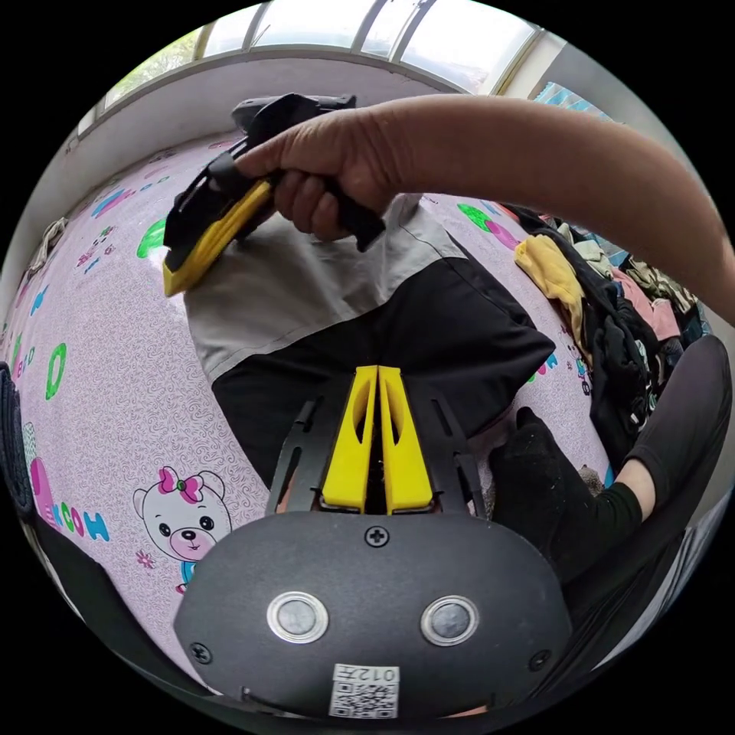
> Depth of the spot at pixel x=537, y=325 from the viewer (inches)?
Seen from the camera, the spot at pixel x=537, y=325 lies at a depth of 15.7 inches.
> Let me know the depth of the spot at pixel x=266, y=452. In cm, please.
In camera coordinates, the spot at pixel x=266, y=452 has a depth of 15.1 centimeters.
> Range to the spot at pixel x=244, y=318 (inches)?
The range from the camera to the spot at pixel x=244, y=318 is 6.8 inches.
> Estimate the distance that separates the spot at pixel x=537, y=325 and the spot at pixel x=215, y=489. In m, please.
The segment joining the spot at pixel x=537, y=325 and the spot at pixel x=215, y=489 has a length of 0.628 meters.
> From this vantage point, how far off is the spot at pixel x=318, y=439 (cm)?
From the lens, the spot at pixel x=318, y=439 is about 8.1 centimeters away.
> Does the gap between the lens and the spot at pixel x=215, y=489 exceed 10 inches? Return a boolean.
false
